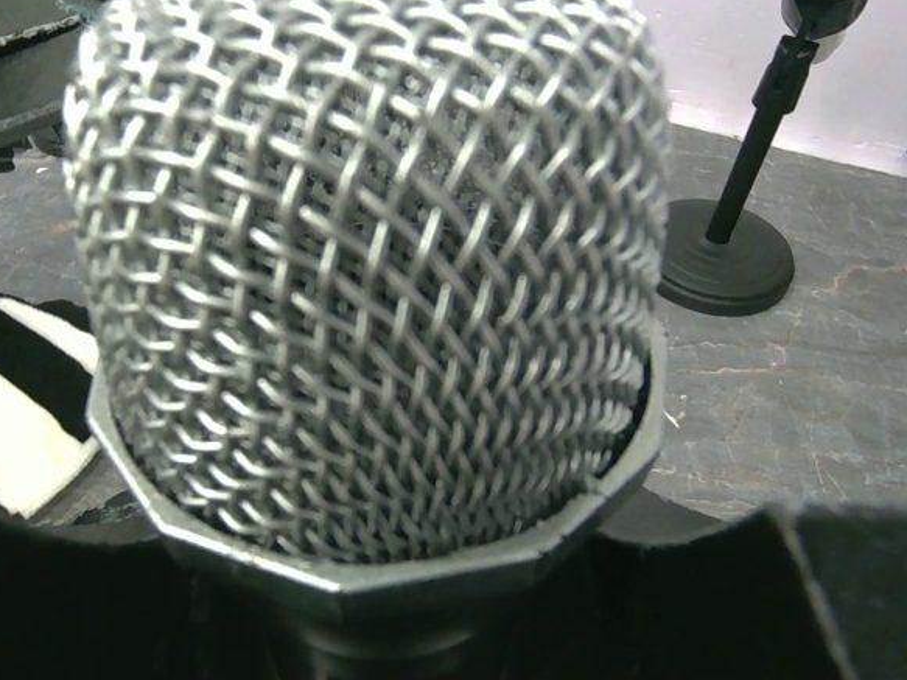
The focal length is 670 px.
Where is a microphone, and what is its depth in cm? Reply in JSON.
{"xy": [369, 129], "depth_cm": 4.9}
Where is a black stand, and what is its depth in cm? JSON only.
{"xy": [727, 268], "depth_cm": 46.1}
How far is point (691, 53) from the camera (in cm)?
60.6
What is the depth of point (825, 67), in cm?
56.3
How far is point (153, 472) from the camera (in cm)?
6.2
